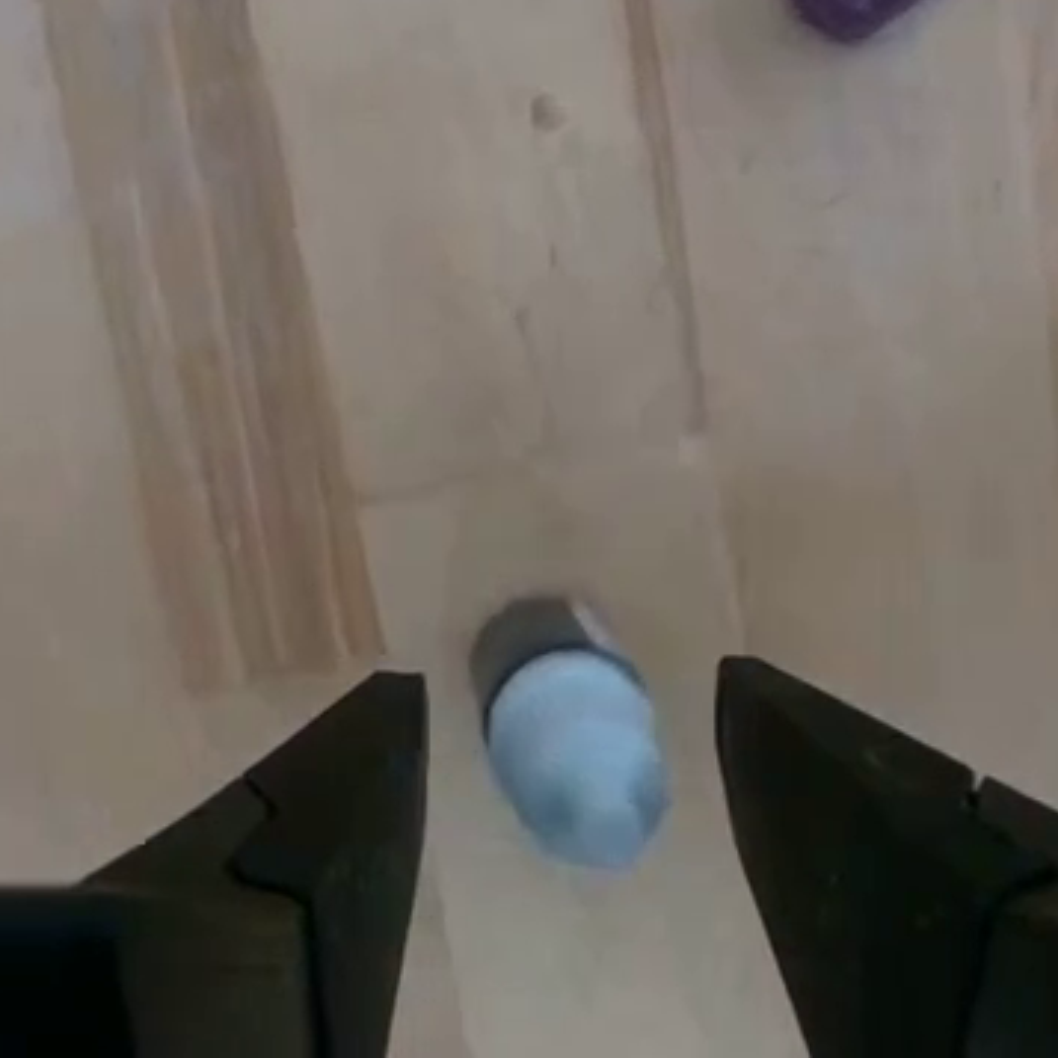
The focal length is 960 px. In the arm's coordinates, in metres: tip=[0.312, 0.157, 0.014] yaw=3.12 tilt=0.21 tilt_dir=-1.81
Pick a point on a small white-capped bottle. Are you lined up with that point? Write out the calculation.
Small white-capped bottle: pixel (570, 730)
Spot straight below the gripper: (575, 687)
Error right in the picture: about -0.004 m
Error up in the picture: about 0.002 m
Picture right, in the arm's axes = (cos(yaw), sin(yaw)) = (cos(3.12), sin(3.12)) = (-1.000, 0.022)
Picture up, in the arm's axes = (-sin(yaw), cos(yaw)) = (-0.022, -1.000)
Move = error right * picture right + error up * picture up = -0.004 * (-1.000, 0.022) + 0.002 * (-0.022, -1.000) = (0.004, -0.002) m
New position = tip + move = (0.312, 0.157) + (0.004, -0.002) = (0.316, 0.155) m
Distance to move = sqrt(0.004^2 + (-0.002)^2) = 0.004 m
Lined up (within 0.02 m)? 0.004 < 0.02, so yes
